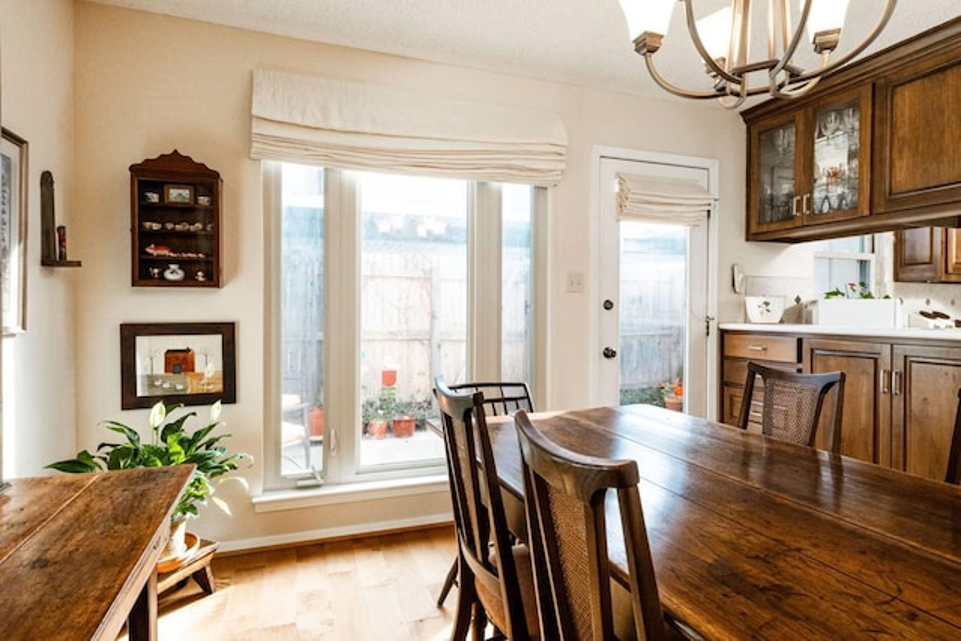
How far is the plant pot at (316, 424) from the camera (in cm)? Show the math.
Opposite edges: (316, 406), (316, 438)
Actual span ~ 15.5 cm
Span in the image = 438 - 406 = 32 px
Focal length ~ 530 px
Depth = focal length * actual span / span in the image = 530 * 15.5 / 32 = 256.7 cm
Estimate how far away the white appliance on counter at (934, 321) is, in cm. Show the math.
Opposite edges: (907, 324), (960, 326)
Actual span ~ 33.3 cm
Span in the image = sqrt((960 - 907)**2 + (326 - 324)**2) = 53 px
Depth = focal length * actual span / span in the image = 530 * 33.3 / 53 = 333.0 cm
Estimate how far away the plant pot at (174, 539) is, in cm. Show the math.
Opposite edges: (182, 518), (171, 558)
Actual span ~ 15.5 cm
Span in the image = sqrt((182 - 171)**2 + (558 - 518)**2) = 41 px
Depth = focal length * actual span / span in the image = 530 * 15.5 / 41 = 200.4 cm
